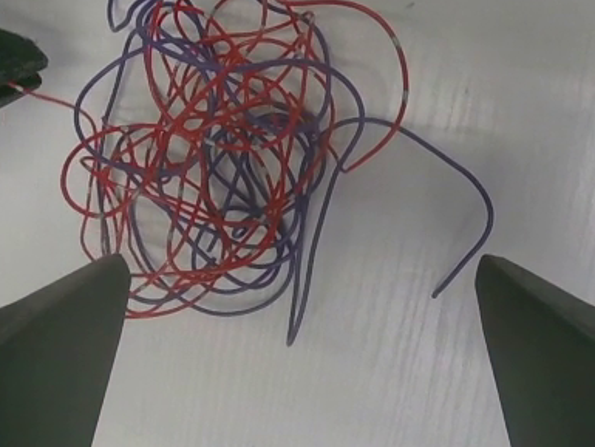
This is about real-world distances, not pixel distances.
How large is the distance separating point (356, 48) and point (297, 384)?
135mm

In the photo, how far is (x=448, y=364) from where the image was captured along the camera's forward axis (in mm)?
226

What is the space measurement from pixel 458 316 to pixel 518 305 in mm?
102

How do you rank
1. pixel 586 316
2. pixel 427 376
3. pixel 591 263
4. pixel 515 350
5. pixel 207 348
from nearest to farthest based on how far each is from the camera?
pixel 586 316
pixel 515 350
pixel 591 263
pixel 427 376
pixel 207 348

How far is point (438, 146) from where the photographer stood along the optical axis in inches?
8.42

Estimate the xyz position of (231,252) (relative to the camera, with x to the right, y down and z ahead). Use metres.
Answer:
(-0.027, 0.012, 0.244)

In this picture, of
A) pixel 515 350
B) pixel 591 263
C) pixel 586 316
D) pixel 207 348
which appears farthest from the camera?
pixel 207 348

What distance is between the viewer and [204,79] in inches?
9.35

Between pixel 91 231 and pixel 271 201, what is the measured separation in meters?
0.09

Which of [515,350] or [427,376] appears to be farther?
[427,376]

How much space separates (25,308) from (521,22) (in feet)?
0.57

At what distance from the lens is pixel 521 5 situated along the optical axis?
0.648 feet

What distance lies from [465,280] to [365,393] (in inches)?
2.41

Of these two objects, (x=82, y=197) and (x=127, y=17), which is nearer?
(x=127, y=17)

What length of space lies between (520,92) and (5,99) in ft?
0.63

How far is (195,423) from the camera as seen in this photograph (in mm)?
268

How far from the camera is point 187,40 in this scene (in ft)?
0.77

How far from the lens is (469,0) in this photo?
202 millimetres

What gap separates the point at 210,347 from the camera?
0.848ft

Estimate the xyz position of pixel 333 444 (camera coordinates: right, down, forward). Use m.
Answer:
(0.015, 0.090, 0.248)

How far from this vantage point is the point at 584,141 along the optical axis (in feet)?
0.65

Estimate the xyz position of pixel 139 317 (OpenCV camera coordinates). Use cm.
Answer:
(-6.9, 4.1, 26.7)

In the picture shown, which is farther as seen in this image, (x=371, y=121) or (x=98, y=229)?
(x=98, y=229)
